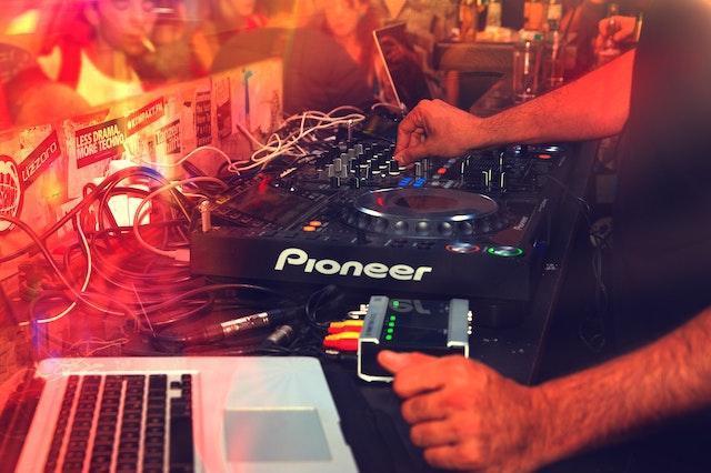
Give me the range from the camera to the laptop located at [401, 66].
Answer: 262.5 cm.
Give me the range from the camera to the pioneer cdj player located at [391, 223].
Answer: 161.0 cm.
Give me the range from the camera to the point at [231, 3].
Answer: 246.6 cm.
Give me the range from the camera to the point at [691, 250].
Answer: 179.9 cm.
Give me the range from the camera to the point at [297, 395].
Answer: 137.4 cm.
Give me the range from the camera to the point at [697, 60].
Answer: 175.0 cm.
